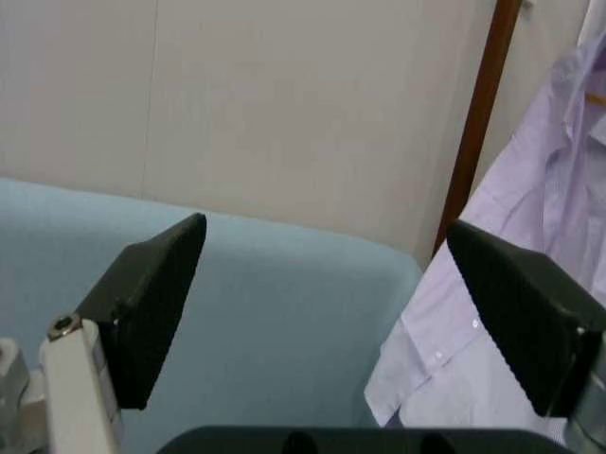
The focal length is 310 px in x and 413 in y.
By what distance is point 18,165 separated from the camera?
0.56 meters

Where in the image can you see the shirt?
(568, 227)

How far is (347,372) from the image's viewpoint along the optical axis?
764 millimetres

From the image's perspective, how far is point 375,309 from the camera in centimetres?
73.9

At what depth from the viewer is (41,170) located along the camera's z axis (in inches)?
22.52

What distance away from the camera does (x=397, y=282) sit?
0.73 metres

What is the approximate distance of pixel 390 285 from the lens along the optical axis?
28.84 inches
